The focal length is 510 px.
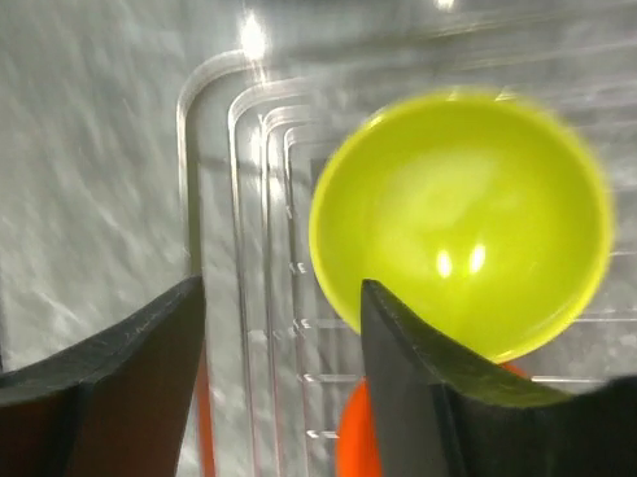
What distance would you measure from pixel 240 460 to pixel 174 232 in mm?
145

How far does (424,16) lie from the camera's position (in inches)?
10.88

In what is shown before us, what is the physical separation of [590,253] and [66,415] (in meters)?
0.18

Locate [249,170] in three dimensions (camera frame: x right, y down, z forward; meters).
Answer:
(-0.041, -0.040, 0.300)

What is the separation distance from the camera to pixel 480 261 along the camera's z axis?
0.23m

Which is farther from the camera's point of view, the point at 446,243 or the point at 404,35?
the point at 404,35

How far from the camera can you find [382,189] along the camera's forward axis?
22.2 cm

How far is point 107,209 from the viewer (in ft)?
1.05

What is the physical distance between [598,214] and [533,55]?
119 mm

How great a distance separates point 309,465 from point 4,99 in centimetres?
31.0

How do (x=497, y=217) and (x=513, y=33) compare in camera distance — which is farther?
(x=513, y=33)

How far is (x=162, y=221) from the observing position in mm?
313

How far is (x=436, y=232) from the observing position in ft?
0.75

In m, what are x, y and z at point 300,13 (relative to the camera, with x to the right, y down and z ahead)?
(-0.011, -0.129, 0.290)

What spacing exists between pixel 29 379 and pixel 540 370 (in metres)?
0.26

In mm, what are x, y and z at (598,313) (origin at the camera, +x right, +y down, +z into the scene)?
(144, 38, 267)

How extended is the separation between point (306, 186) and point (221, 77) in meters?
0.08

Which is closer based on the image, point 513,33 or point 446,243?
point 446,243

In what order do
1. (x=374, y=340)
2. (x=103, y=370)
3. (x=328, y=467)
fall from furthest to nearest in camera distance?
(x=328, y=467), (x=374, y=340), (x=103, y=370)

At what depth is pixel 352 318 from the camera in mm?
214

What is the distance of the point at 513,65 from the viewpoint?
26.9cm

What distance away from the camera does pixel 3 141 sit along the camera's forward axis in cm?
33.5

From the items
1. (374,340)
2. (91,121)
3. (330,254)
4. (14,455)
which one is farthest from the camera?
(91,121)
